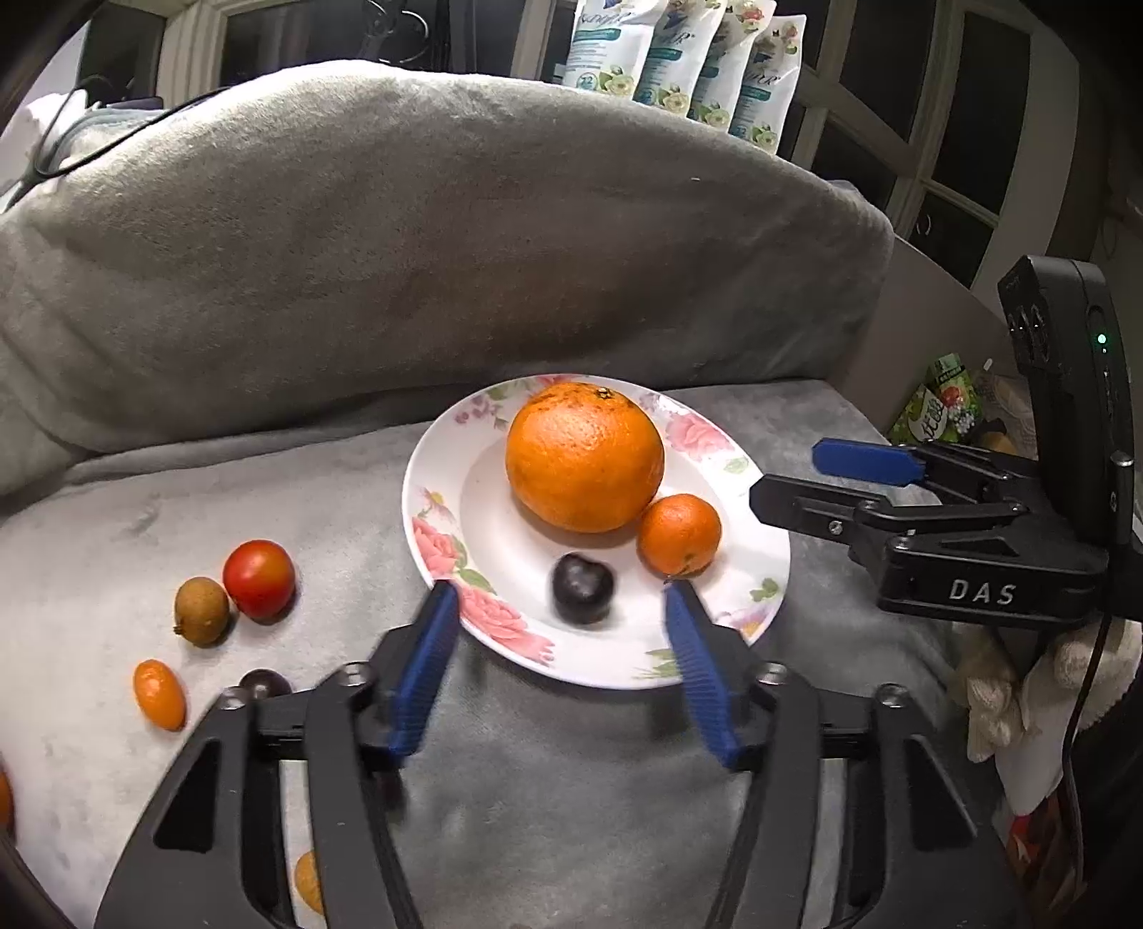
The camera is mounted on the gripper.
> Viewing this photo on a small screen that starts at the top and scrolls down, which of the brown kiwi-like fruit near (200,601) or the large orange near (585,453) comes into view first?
The large orange
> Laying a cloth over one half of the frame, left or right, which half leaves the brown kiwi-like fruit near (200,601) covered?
Left
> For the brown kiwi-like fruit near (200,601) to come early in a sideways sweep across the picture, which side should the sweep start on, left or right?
Left
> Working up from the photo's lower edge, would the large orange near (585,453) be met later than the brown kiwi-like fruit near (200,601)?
Yes
